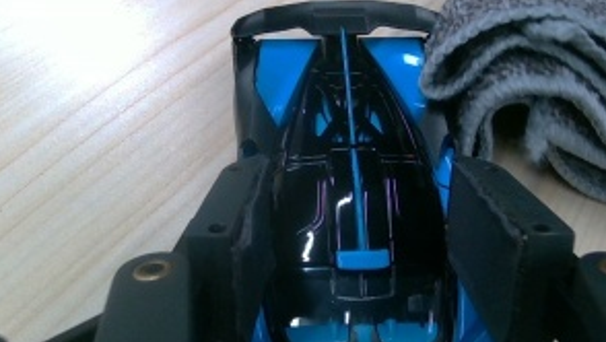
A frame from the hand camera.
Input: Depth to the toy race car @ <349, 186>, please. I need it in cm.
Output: ~10.2 centimetres
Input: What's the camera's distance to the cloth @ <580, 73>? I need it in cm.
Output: ~11.6 centimetres
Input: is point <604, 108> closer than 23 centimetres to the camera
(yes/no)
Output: Yes
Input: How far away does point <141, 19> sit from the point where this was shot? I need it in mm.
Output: ~191 millimetres
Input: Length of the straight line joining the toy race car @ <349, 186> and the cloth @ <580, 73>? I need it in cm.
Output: ~7.2 centimetres
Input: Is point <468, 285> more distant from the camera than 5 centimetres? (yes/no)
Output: Yes
